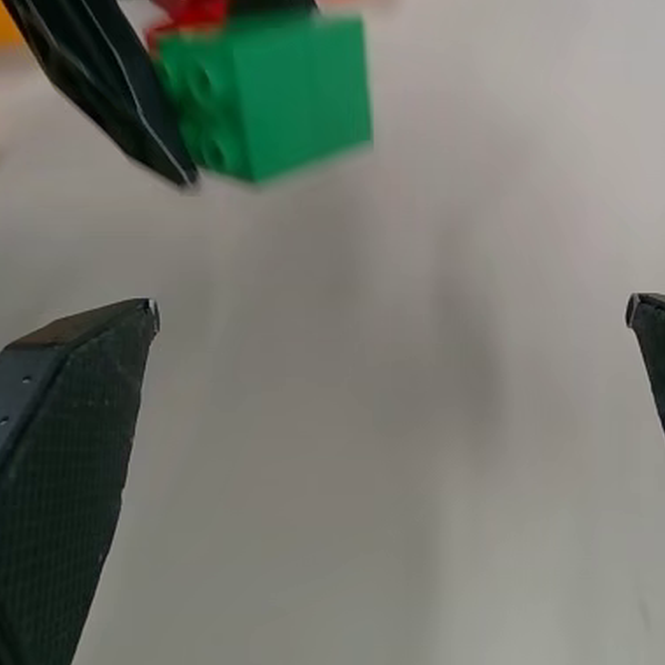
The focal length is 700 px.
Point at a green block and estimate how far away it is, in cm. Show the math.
Location: (271, 92)
Edges: (179, 115), (365, 78)
Span in pixels = sqrt((365 - 179)**2 + (115 - 78)**2) = 190 px
True span ~ 4.3 cm
Depth = focal length * true span / span in pixels = 700 * 4.3 / 190 = 15.8 cm
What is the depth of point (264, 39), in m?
0.142
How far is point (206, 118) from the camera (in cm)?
14.9
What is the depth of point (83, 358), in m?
0.077
